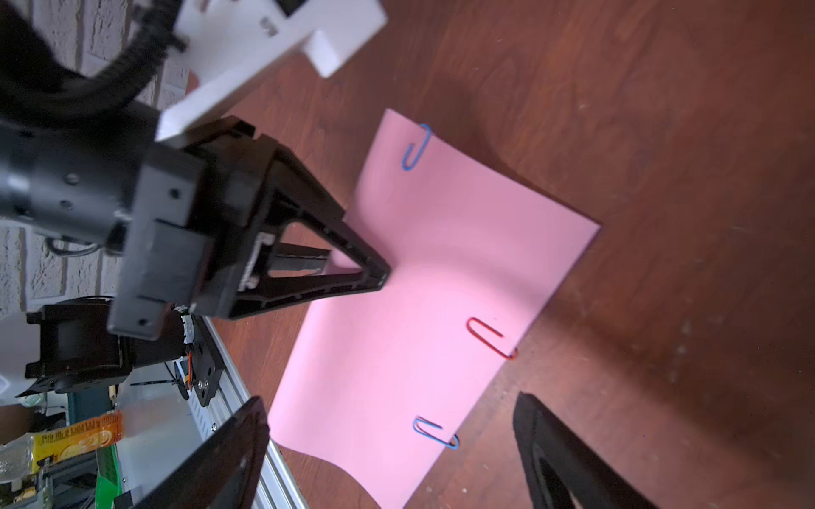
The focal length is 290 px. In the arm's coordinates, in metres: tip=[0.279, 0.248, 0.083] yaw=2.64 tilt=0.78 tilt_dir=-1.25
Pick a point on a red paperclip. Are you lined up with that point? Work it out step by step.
Red paperclip: pixel (489, 338)
Where the gripper would land if lowered straight down: (474, 355)
Error right in the image ≈ 0.008 m
Error up in the image ≈ 0.009 m
Image right, in the arm's axes = (cos(yaw), sin(yaw)) = (cos(2.64), sin(2.64)) = (-0.877, 0.481)
Image up, in the arm's axes = (-sin(yaw), cos(yaw)) = (-0.481, -0.877)
Move = error right × image right + error up × image up = 0.008 × (-0.877, 0.481) + 0.009 × (-0.481, -0.877) = (-0.011, -0.004) m
New position = tip + move = (0.279, 0.248) + (-0.011, -0.004) = (0.268, 0.244) m
Length of the move = √((-0.011)² + (-0.004)²) = 0.012 m
Lined up (within 0.02 m)? 0.012 < 0.02, so yes
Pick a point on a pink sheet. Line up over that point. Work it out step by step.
Pink sheet: pixel (440, 264)
Where the gripper would land if lowered straight down: (474, 355)
Error right in the image ≈ -0.019 m
Error up in the image ≈ 0.045 m
Image right, in the arm's axes = (cos(yaw), sin(yaw)) = (cos(2.64), sin(2.64)) = (-0.877, 0.481)
Image up, in the arm's axes = (-sin(yaw), cos(yaw)) = (-0.481, -0.877)
Move = error right × image right + error up × image up = -0.019 × (-0.877, 0.481) + 0.045 × (-0.481, -0.877) = (-0.005, -0.049) m
New position = tip + move = (0.279, 0.248) + (-0.005, -0.049) = (0.274, 0.199) m
Length of the move = √((-0.005)² + (-0.049)²) = 0.049 m
Lined up before moving (within 0.02 m)? 0.049 ≥ 0.02, so no
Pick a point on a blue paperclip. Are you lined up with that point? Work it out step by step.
Blue paperclip: pixel (434, 433)
Where the gripper would land if lowered straight down: (474, 355)
Error right in the image ≈ -0.025 m
Error up in the image ≈ -0.048 m
Image right, in the arm's axes = (cos(yaw), sin(yaw)) = (cos(2.64), sin(2.64)) = (-0.877, 0.481)
Image up, in the arm's axes = (-sin(yaw), cos(yaw)) = (-0.481, -0.877)
Move = error right × image right + error up × image up = -0.025 × (-0.877, 0.481) + (-0.048) × (-0.481, -0.877) = (0.045, 0.030) m
New position = tip + move = (0.279, 0.248) + (0.045, 0.030) = (0.324, 0.278) m
Length of the move = √(0.045² + 0.030²) = 0.054 m
Lined up (within 0.02 m)? 0.054 ≥ 0.02, so no
